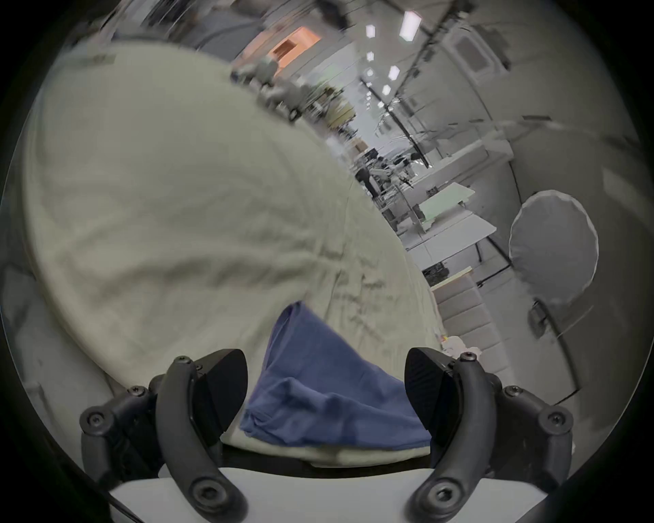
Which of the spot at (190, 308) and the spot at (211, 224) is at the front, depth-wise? The spot at (190, 308)
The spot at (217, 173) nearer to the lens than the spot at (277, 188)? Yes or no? Yes
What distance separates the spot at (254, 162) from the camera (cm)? 26.7 cm
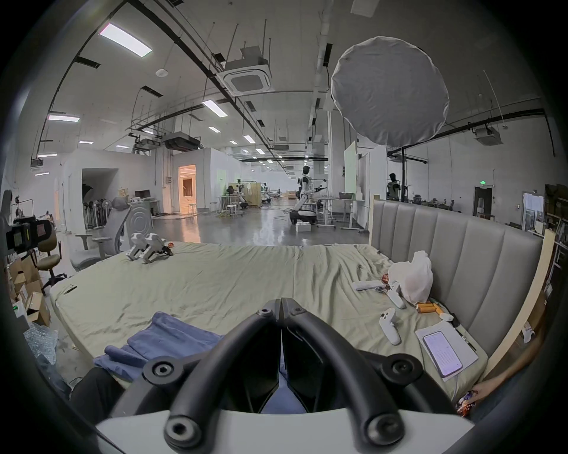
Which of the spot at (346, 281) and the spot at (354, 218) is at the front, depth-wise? The spot at (346, 281)
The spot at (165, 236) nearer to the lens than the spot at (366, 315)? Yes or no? No
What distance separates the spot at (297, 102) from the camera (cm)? 584.6 cm
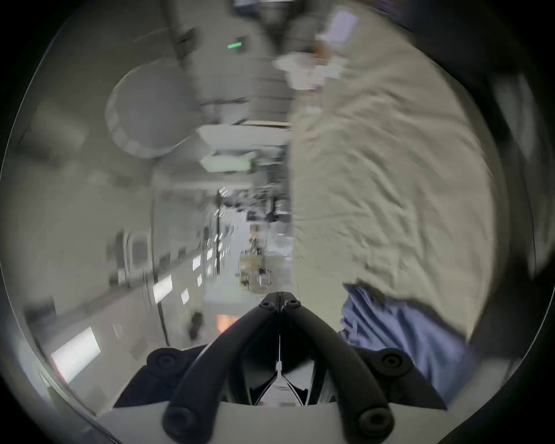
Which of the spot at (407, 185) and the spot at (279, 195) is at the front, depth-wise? The spot at (407, 185)
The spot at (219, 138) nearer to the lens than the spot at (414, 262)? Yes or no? No
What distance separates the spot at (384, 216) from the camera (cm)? 34.1 cm
